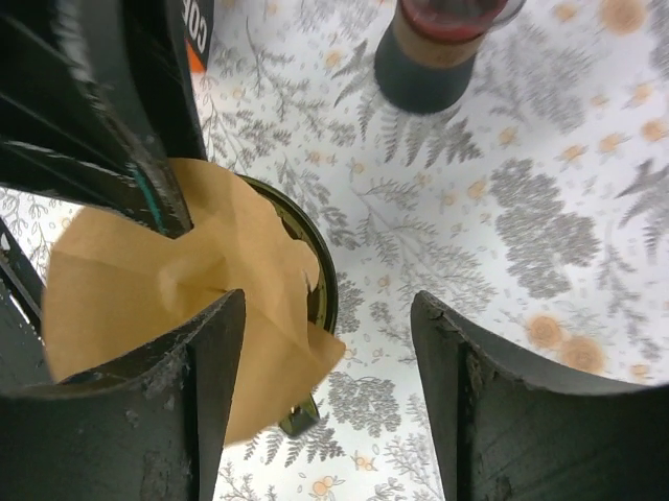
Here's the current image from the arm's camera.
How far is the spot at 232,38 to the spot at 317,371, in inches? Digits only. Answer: 13.9
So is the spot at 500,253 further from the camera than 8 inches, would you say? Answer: yep
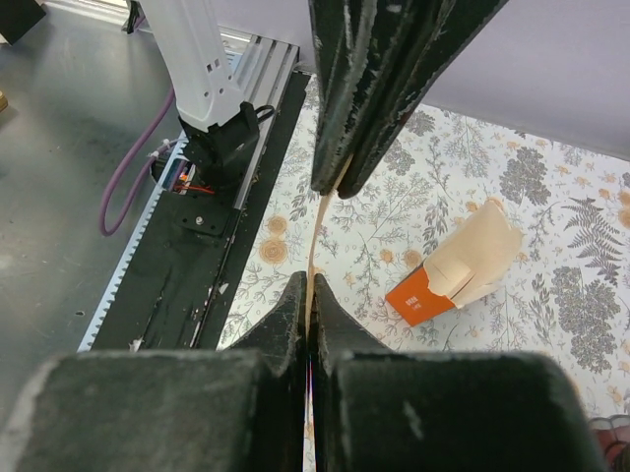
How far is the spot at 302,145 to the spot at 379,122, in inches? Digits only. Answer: 21.1
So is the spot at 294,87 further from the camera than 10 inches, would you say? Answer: yep
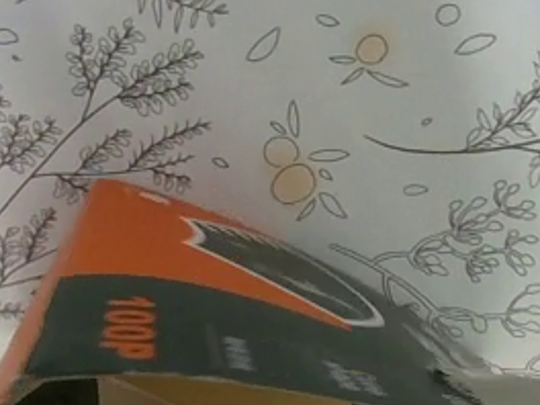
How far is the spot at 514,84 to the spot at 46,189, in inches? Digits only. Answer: 5.3
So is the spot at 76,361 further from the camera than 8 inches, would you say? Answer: nope
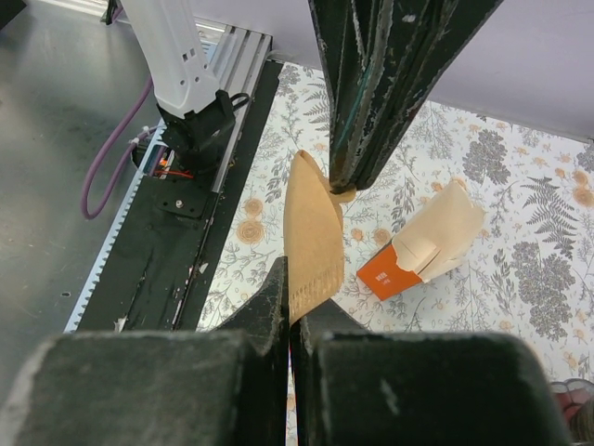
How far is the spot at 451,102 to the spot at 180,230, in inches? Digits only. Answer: 22.0
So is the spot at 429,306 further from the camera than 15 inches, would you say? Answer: yep
